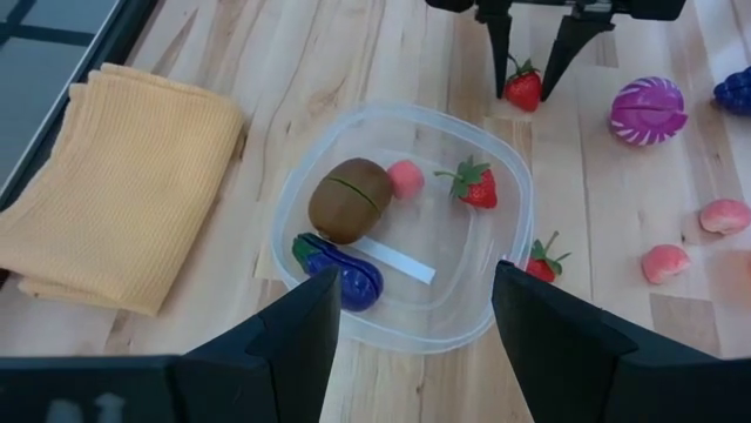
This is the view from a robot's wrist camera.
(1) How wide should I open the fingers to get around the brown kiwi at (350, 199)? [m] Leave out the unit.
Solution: 0.064
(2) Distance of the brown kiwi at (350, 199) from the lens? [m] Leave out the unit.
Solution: 0.261
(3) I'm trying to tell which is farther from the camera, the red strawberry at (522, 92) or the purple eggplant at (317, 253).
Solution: red strawberry
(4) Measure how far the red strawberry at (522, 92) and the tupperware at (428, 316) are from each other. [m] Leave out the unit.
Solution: 0.214
